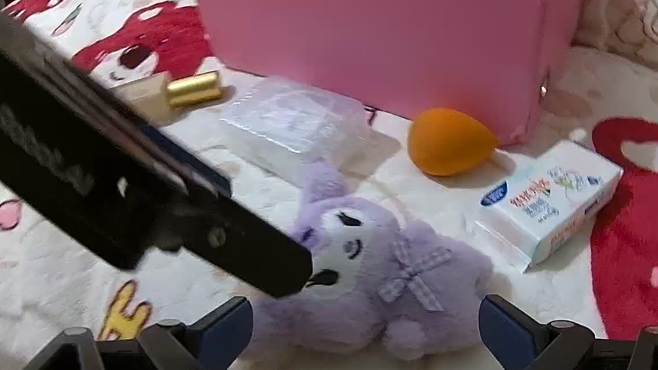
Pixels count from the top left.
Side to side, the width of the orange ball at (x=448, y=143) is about 4.6 centimeters.
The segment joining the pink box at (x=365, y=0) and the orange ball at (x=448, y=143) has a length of 9.8 centimeters.
